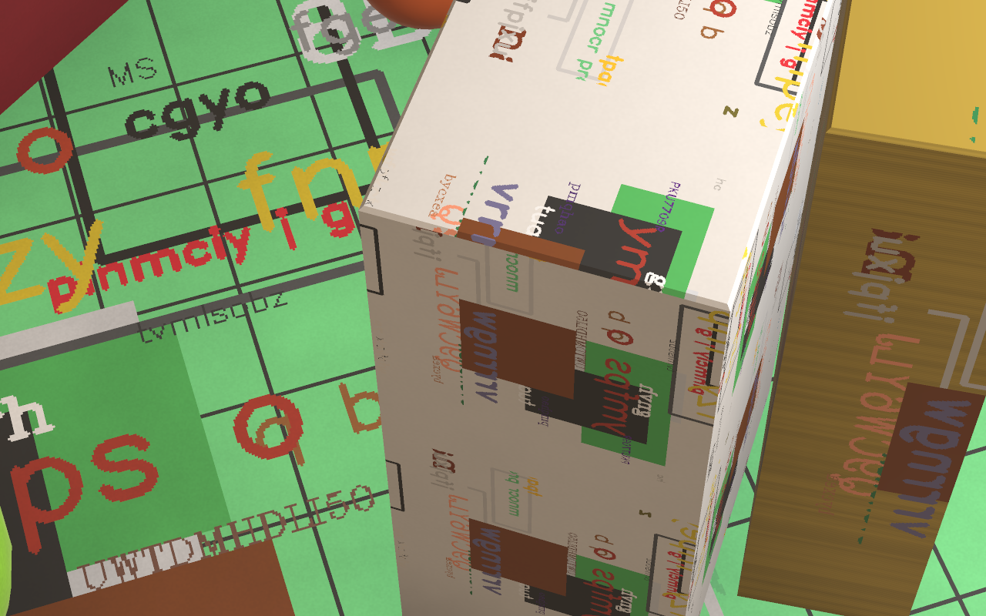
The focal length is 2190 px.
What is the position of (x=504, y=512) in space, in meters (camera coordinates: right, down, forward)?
(0.002, 0.042, 0.454)

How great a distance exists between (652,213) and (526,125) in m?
0.029

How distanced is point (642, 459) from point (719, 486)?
0.050m

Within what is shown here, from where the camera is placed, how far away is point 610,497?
43.4 cm

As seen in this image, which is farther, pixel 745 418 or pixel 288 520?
pixel 288 520

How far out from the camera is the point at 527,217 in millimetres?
376

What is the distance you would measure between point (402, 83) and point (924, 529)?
0.209 meters

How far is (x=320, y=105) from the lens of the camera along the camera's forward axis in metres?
0.603

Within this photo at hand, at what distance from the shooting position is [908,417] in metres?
0.438

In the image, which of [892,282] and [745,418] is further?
[745,418]

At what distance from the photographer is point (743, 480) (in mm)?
539

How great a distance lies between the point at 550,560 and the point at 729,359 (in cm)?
9.0

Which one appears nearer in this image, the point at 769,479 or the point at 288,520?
the point at 769,479

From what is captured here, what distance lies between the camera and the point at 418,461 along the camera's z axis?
0.448 meters

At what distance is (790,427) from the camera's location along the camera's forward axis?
1.481ft

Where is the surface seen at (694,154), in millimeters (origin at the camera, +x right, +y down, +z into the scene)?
(35, -27, 383)

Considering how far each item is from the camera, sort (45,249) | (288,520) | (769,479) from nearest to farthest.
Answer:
(769,479) → (288,520) → (45,249)

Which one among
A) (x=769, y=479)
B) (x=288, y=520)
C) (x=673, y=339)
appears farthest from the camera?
(x=288, y=520)

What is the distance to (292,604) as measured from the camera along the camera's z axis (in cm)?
52.2

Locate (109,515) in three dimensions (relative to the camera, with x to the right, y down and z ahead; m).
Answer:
(-0.094, 0.051, 0.535)

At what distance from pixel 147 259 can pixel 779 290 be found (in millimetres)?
180

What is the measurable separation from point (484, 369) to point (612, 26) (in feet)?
0.222

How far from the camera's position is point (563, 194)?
1.241 feet
